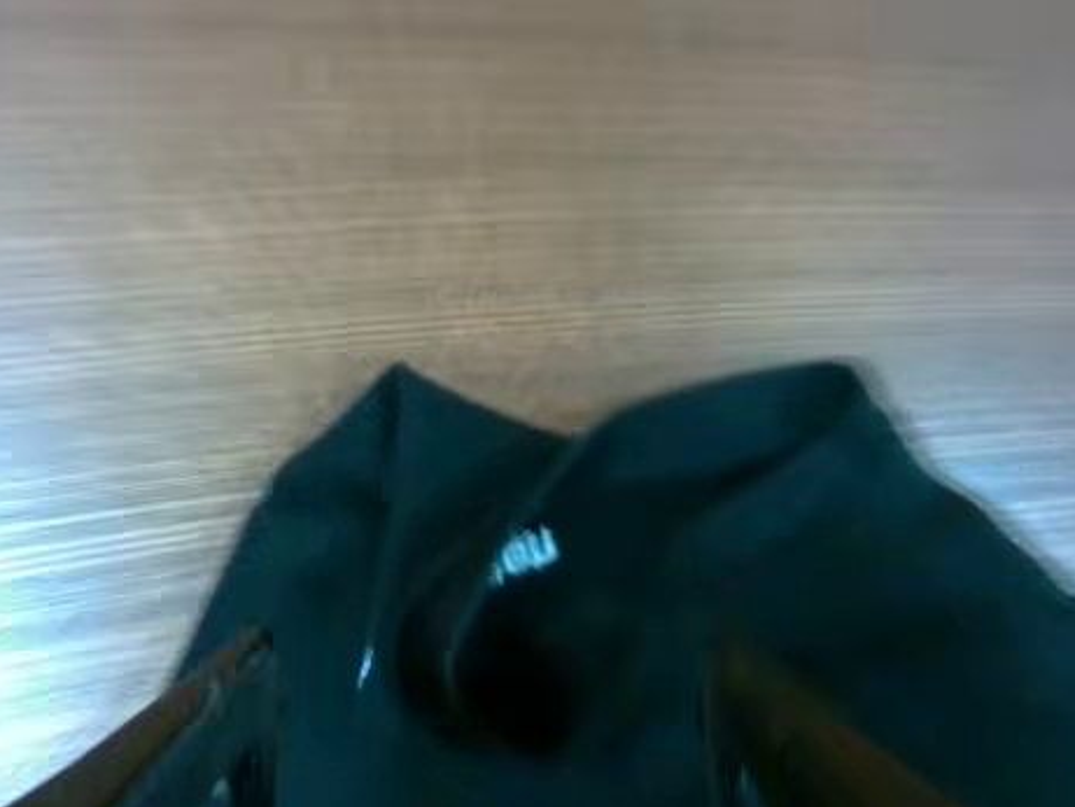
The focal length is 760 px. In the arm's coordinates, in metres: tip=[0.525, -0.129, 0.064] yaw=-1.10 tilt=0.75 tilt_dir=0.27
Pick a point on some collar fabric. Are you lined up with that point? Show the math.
Collar fabric: pixel (686, 516)
Where the gripper would land if lowered vertically: (432, 645)
Offset right in the image ~ 0.059 m
Offset up in the image ~ 0.030 m
Image right, in the arm's axes = (cos(yaw), sin(yaw)) = (cos(-1.10), sin(-1.10)) = (0.454, -0.891)
Image up, in the arm's axes = (-sin(yaw), cos(yaw)) = (0.891, 0.454)
Move = offset right * image right + offset up * image up = 0.059 * (0.454, -0.891) + 0.030 * (0.891, 0.454) = (0.054, -0.039) m
New position = tip + move = (0.525, -0.129) + (0.054, -0.039) = (0.579, -0.168) m
Distance to move = sqrt(0.054**2 + (-0.039)**2) = 0.067 m
Lined up (within 0.02 m)? 0.067 >= 0.02, so no
